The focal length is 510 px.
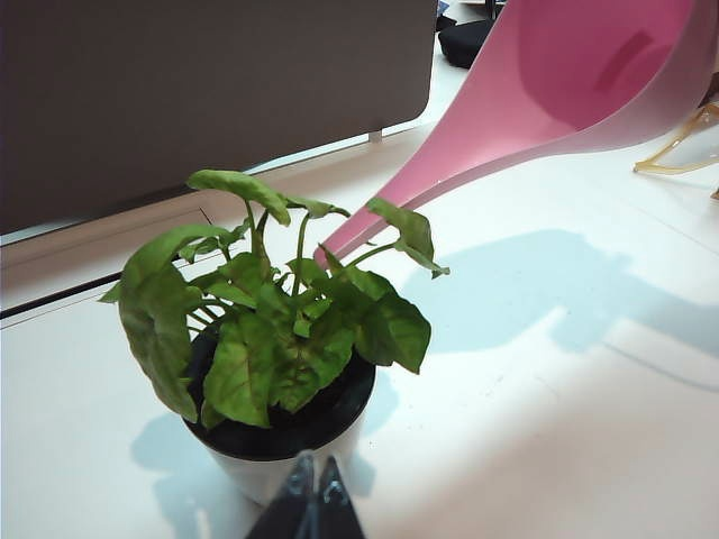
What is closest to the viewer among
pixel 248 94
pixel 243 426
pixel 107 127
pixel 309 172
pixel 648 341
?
pixel 243 426

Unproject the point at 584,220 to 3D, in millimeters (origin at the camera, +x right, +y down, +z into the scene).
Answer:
(294, -69, 698)

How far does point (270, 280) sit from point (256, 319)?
3.6cm

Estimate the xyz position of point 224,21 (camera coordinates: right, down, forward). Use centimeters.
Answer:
(-17.3, -29.8, 61.2)

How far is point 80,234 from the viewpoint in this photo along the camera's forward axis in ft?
2.18

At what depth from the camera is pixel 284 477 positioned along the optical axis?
0.33m

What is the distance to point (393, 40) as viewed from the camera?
75.5cm

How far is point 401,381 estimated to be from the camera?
0.49 m

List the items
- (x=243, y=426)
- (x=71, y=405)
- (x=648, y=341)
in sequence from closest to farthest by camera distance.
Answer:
(x=243, y=426), (x=71, y=405), (x=648, y=341)

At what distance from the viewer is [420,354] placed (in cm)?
27.9

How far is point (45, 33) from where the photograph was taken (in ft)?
1.72

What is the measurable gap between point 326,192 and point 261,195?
0.47 m

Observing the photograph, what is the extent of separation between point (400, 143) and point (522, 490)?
1.969ft

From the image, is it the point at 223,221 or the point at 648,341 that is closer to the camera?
the point at 648,341

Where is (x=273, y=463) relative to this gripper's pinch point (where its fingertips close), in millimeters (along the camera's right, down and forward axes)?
(-47, 76, 209)

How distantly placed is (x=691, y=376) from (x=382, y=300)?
0.39 m

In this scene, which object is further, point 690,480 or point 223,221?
point 223,221

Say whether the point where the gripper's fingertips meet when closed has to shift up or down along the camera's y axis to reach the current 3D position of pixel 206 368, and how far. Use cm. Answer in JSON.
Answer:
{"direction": "down", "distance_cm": 2.8}

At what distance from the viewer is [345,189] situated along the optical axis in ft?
2.47

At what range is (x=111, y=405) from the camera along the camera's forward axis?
471mm

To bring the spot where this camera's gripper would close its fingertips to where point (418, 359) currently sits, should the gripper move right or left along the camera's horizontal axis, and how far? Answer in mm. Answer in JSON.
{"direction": "right", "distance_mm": 36}

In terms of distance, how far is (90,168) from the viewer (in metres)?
0.64

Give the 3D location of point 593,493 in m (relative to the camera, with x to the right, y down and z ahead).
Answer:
(0.181, 0.180, 0.414)

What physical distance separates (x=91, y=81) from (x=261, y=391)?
0.51 metres

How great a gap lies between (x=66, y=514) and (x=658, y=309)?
60.2 centimetres

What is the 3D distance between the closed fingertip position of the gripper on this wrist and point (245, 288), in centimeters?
20.1

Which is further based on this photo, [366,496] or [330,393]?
[366,496]
